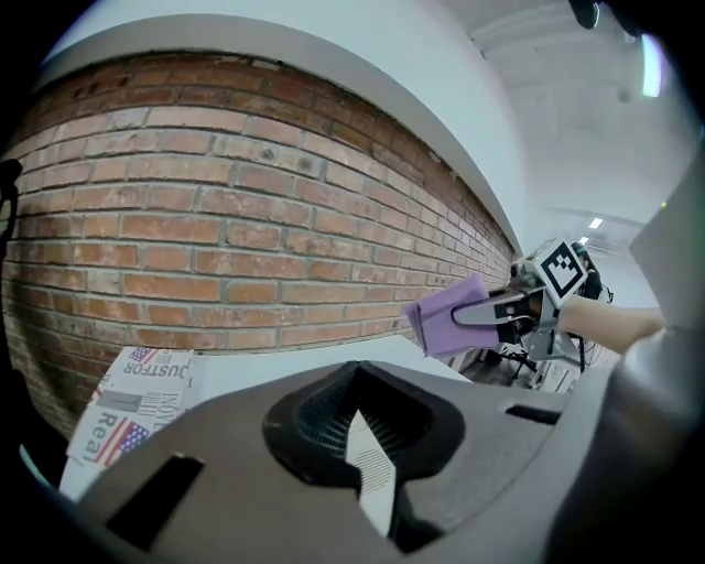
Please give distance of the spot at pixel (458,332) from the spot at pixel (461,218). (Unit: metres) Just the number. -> 0.725
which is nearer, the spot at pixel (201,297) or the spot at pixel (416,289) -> spot at pixel (201,297)
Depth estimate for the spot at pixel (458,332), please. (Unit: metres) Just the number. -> 0.218
